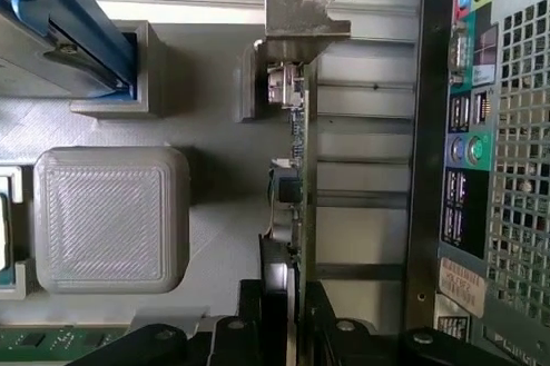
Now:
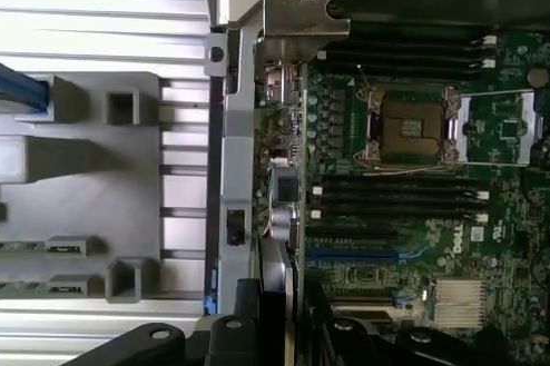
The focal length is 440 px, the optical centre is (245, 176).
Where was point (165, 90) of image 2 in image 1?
[326, 60]
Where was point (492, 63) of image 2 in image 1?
out of view
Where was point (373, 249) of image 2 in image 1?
out of view
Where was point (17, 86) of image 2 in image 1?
[92, 26]
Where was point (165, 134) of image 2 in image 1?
[325, 136]
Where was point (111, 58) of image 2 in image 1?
[233, 2]
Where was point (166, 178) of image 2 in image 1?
[325, 214]
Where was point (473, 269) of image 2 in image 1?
out of view
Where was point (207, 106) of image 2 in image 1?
[399, 88]
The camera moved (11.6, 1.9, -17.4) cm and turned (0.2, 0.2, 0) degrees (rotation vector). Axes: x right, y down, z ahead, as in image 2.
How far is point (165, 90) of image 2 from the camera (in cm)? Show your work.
Same point in image 1: (326, 60)
Lens distortion: small
With the camera's turn undone = (326, 60) rotated by (-0.2, -0.2, 0) degrees = (324, 62)
Shift in x = 324 - 165 = 159 px
Pixels from centre = 324 - 245 = 79 px
Depth = (focal length × move right - pixels from centre × move ahead) / shift = (440 × 11.6 - 79 × (-17.4)) / 159 = (5104 - (-1374.6)) / 159 = 6478.6 / 159 = 40.7 cm
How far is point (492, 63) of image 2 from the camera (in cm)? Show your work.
Same point in image 1: out of view, so can't triangulate
Estimated depth ≈ 37.2 cm
